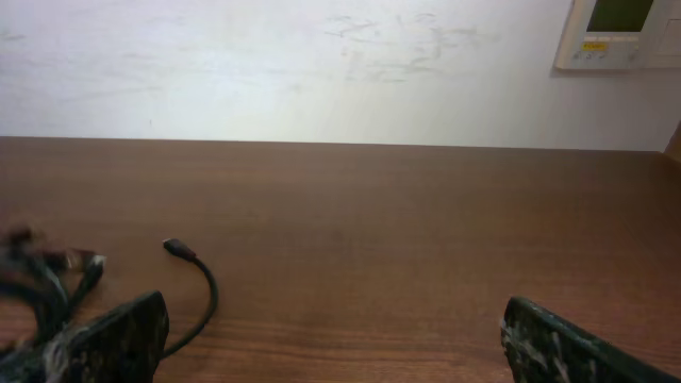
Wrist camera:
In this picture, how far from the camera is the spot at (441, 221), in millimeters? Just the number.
426
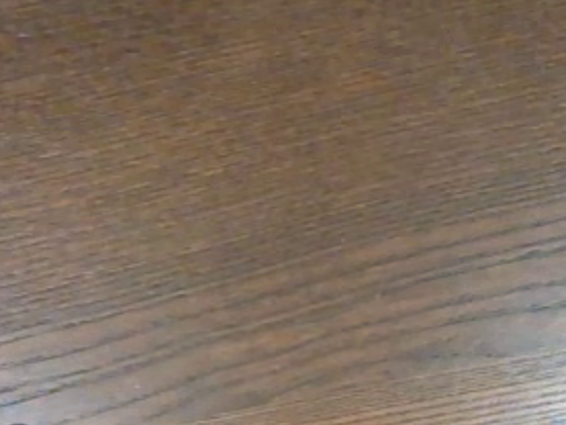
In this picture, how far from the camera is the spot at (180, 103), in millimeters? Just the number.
171
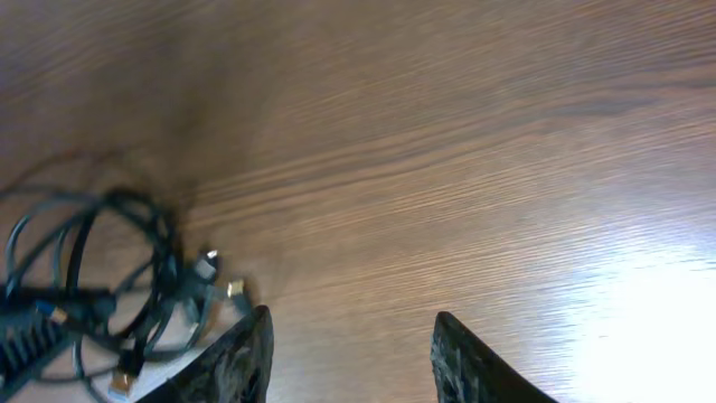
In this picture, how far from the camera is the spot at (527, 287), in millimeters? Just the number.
258
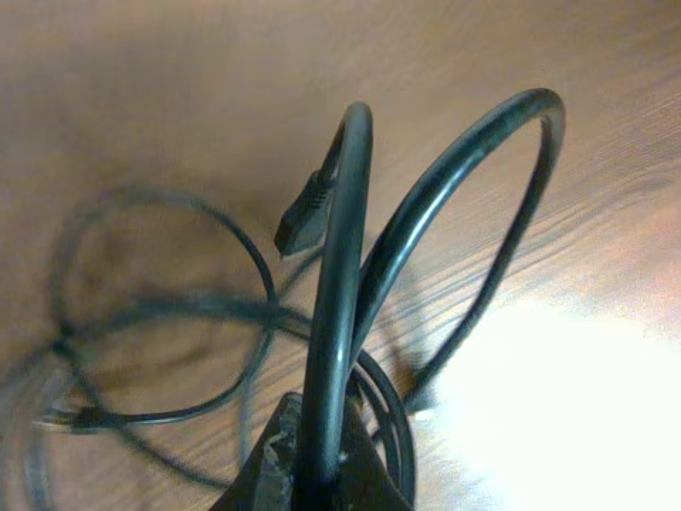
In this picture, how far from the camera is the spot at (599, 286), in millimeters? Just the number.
362
